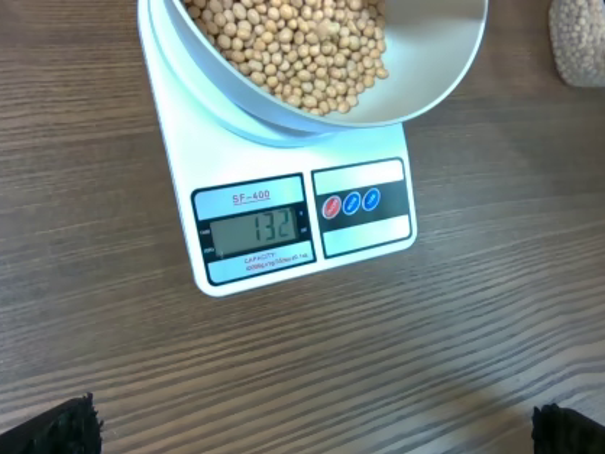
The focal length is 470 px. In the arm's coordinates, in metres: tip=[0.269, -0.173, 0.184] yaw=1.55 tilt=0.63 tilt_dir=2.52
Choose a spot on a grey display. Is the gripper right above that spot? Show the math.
Grey display: at (251, 232)
Spot straight below the gripper: (197, 333)
Gap right in the image ≈ 0.027 m
Gap up in the image ≈ 0.061 m
Image right, in the arm's axes = (cos(yaw), sin(yaw)) = (cos(1.55), sin(1.55)) = (0.021, 1.000)
Image up, in the arm's axes = (-sin(yaw), cos(yaw)) = (-1.000, 0.021)
Move = gap right × image right + gap up × image up = 0.027 × (0.021, 1.000) + 0.061 × (-1.000, 0.021) = (-0.060, 0.028) m
New position = tip + move = (0.269, -0.173) + (-0.060, 0.028) = (0.209, -0.145) m
Distance to move = √((-0.060)² + 0.028²) = 0.066 m
Lined up (within 0.02 m)? 0.066 ≥ 0.02, so no
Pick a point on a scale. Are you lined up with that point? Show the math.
Scale: at (295, 197)
Spot straight below the gripper: (197, 333)
Gap right in the image ≈ 0.053 m
Gap up in the image ≈ 0.082 m
Image right, in the arm's axes = (cos(yaw), sin(yaw)) = (cos(1.55), sin(1.55)) = (0.021, 1.000)
Image up, in the arm's axes = (-sin(yaw), cos(yaw)) = (-1.000, 0.021)
Move = gap right × image right + gap up × image up = 0.053 × (0.021, 1.000) + 0.082 × (-1.000, 0.021) = (-0.081, 0.055) m
New position = tip + move = (0.269, -0.173) + (-0.081, 0.055) = (0.188, -0.118) m
Distance to move = √((-0.081)² + 0.055²) = 0.098 m
Lined up (within 0.02 m)? 0.098 ≥ 0.02, so no
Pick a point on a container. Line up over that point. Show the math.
Container: at (434, 29)
Spot straight below the gripper: (197, 333)
Gap right in the image ≈ 0.114 m
Gap up in the image ≈ 0.173 m
Image right, in the arm's axes = (cos(yaw), sin(yaw)) = (cos(1.55), sin(1.55)) = (0.021, 1.000)
Image up, in the arm's axes = (-sin(yaw), cos(yaw)) = (-1.000, 0.021)
Move = gap right × image right + gap up × image up = 0.114 × (0.021, 1.000) + 0.173 × (-1.000, 0.021) = (-0.171, 0.118) m
New position = tip + move = (0.269, -0.173) + (-0.171, 0.118) = (0.098, -0.055) m
Distance to move = √((-0.171)² + 0.118²) = 0.208 m
Lined up to begin with (within 0.02 m)? 0.208 ≥ 0.02, so no
